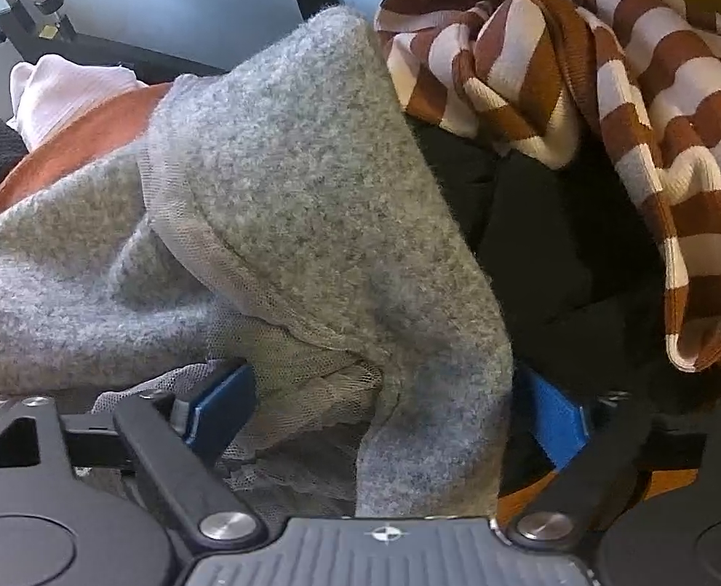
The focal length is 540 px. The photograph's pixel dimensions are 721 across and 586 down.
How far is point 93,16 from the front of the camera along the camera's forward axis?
3.622 feet

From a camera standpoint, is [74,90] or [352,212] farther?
[74,90]

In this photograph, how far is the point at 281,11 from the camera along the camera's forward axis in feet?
3.40

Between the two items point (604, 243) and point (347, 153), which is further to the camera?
point (604, 243)

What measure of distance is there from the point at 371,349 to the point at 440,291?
0.070ft

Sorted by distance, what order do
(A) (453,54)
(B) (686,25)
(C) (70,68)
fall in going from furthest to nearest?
(C) (70,68) → (A) (453,54) → (B) (686,25)

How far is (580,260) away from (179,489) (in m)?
0.17

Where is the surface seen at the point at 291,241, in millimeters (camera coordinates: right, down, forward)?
(-15, -11, 119)

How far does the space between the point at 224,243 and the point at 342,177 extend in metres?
0.03

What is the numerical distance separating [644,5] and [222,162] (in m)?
0.18

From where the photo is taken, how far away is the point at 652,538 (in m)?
0.05

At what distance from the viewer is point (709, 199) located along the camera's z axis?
0.492 ft

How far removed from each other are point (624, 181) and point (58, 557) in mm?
188

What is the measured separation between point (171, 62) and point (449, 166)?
0.86 meters

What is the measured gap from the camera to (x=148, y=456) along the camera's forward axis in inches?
2.94

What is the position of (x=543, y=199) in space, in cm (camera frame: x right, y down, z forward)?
(6.9, -3.5, 19.6)

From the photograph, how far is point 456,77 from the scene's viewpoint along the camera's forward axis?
209 mm

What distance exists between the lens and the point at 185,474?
72 millimetres

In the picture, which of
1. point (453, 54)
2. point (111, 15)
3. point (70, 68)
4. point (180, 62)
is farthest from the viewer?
point (111, 15)

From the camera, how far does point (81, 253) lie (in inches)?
5.55

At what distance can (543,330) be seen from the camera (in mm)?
179

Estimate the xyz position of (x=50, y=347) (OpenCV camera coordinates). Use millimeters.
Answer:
(-88, 17, 135)

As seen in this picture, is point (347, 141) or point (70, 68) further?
point (70, 68)
